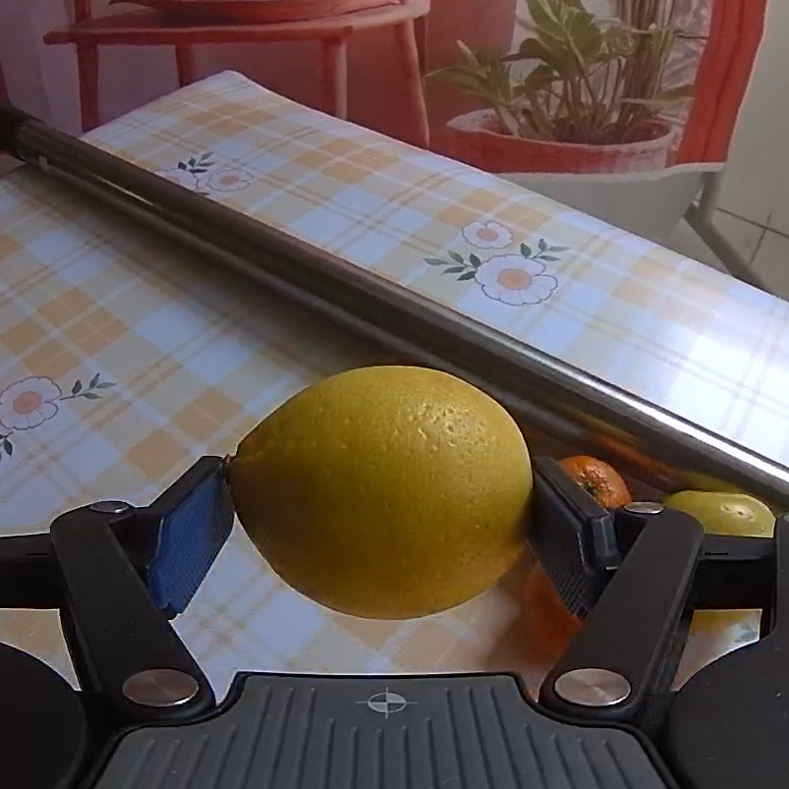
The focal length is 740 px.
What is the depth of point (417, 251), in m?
0.372
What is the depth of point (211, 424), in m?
0.281
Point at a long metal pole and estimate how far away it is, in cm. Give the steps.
Pixel: (550, 396)
Endpoints: (564, 437), (593, 375)
Size in pixels = √((593 − 564)² + (437 − 375)²) = 68 px
Physical size ≈ 2.5 cm
Depth = focal length × physical size / size in pixels = 740 × 2.5 / 68 = 27.2 cm
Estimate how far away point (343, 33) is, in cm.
83.7
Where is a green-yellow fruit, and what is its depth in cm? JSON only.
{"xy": [381, 489], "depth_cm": 12.1}
